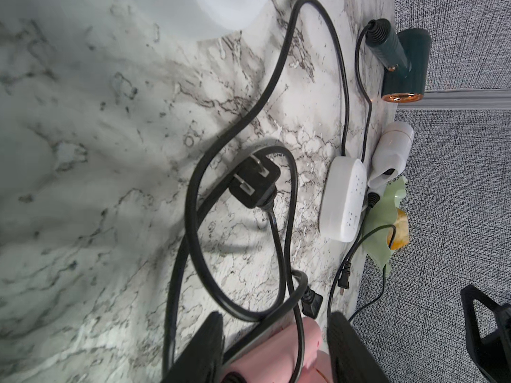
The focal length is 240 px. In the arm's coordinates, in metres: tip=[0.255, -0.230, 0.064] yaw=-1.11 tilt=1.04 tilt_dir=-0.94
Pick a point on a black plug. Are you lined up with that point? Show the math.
Black plug: pixel (256, 176)
Where the gripper would land, going straight down: (183, 276)
Offset right in the image ≈ 0.040 m
Offset up in the image ≈ 0.043 m
Image right, in the arm's axes = (cos(yaw), sin(yaw)) = (cos(-1.11), sin(-1.11)) = (0.445, -0.896)
Image up, in the arm's axes = (-sin(yaw), cos(yaw)) = (0.896, 0.445)
Move = offset right × image right + offset up × image up = 0.040 × (0.445, -0.896) + 0.043 × (0.896, 0.445) = (0.056, -0.017) m
New position = tip + move = (0.255, -0.230) + (0.056, -0.017) = (0.311, -0.247) m
Length of the move = √(0.056² + (-0.017)²) = 0.059 m
Lined up (within 0.02 m)? 0.059 ≥ 0.02, so no
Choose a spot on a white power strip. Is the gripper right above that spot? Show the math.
White power strip: pixel (346, 180)
Where the gripper would land, going straight down: (183, 276)
Offset right in the image ≈ 0.194 m
Offset up in the image ≈ 0.002 m
Image right, in the arm's axes = (cos(yaw), sin(yaw)) = (cos(-1.11), sin(-1.11)) = (0.445, -0.896)
Image up, in the arm's axes = (-sin(yaw), cos(yaw)) = (0.896, 0.445)
Move = offset right × image right + offset up × image up = 0.194 × (0.445, -0.896) + 0.002 × (0.896, 0.445) = (0.088, -0.173) m
New position = tip + move = (0.255, -0.230) + (0.088, -0.173) = (0.343, -0.403) m
Length of the move = √(0.088² + (-0.173)²) = 0.194 m
Lined up (within 0.02 m)? 0.194 ≥ 0.02, so no
